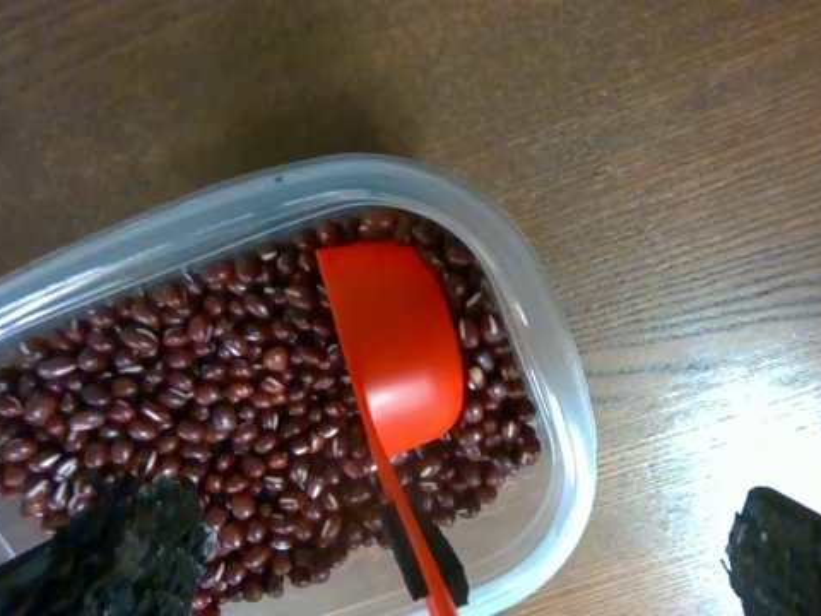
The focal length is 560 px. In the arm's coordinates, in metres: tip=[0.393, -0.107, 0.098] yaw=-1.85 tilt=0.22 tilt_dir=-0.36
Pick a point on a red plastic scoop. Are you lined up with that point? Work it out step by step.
Red plastic scoop: at (395, 325)
Where the gripper would land: (472, 388)
Offset right in the picture ≈ -0.019 m
Offset up in the picture ≈ 0.020 m
Picture right, in the arm's axes = (cos(yaw), sin(yaw)) = (cos(-1.85), sin(-1.85)) = (-0.276, -0.961)
Picture up, in the arm's axes = (-sin(yaw), cos(yaw)) = (0.961, -0.276)
Move = offset right × picture right + offset up × picture up = -0.019 × (-0.276, -0.961) + 0.020 × (0.961, -0.276) = (0.024, 0.013) m
New position = tip + move = (0.393, -0.107) + (0.024, 0.013) = (0.417, -0.094) m
Length of the move = √(0.024² + 0.013²) = 0.027 m
Lined up (within 0.02 m)? 0.027 ≥ 0.02, so no
